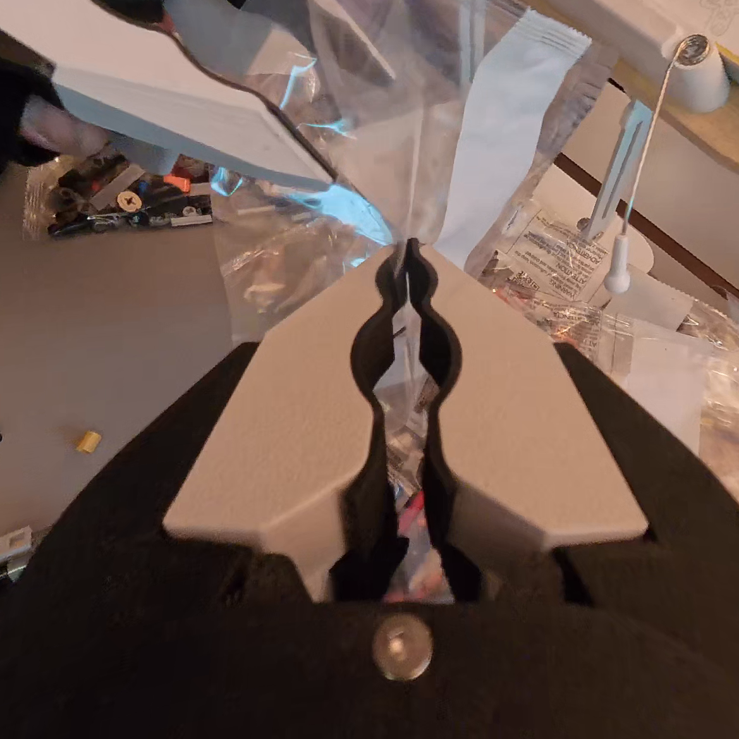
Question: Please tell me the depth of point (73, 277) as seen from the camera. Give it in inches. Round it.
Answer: Estimated at 11 inches.

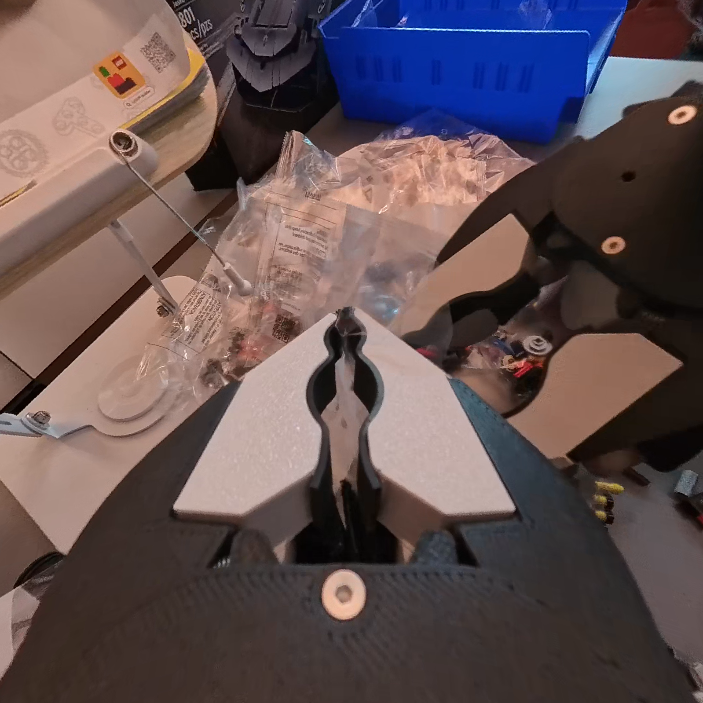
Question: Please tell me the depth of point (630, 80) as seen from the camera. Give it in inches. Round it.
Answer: Estimated at 17 inches.

